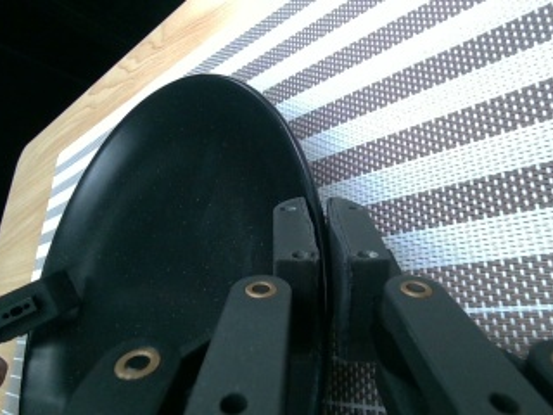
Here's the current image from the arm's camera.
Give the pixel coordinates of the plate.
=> [180, 215]
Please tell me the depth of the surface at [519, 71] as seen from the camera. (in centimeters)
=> 10.2 centimetres.
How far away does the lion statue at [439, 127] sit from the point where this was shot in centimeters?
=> Not found.
